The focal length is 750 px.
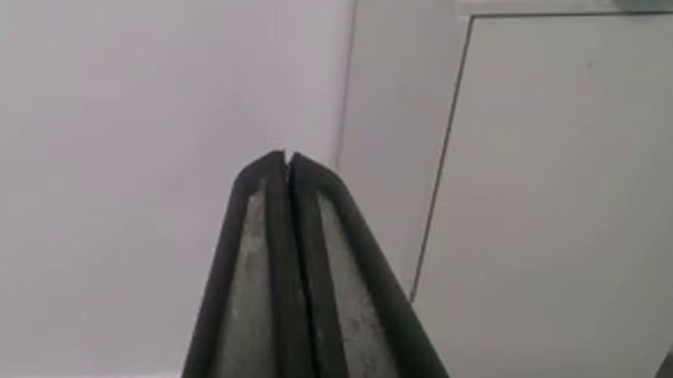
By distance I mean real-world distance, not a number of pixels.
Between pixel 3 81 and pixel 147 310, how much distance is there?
1.140 ft

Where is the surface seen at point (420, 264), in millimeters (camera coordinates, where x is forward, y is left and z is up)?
(557, -57, -55)

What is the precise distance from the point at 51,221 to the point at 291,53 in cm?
33.1

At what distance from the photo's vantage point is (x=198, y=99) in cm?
75.3

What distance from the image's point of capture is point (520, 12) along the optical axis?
44.9 centimetres

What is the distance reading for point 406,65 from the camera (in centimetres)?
55.6

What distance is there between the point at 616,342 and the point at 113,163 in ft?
1.692

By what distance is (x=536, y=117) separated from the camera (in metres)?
0.498

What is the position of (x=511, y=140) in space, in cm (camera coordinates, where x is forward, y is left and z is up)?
(50.4, -11.0, 3.1)

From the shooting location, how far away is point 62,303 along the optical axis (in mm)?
876

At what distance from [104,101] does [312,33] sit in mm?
221

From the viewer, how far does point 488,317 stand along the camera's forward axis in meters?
0.614

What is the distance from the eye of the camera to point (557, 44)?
468mm

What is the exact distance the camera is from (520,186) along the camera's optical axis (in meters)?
0.532

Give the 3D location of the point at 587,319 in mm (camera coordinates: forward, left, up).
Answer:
(640, -201, -108)

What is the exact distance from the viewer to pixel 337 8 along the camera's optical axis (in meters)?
0.724

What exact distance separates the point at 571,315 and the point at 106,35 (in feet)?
1.596
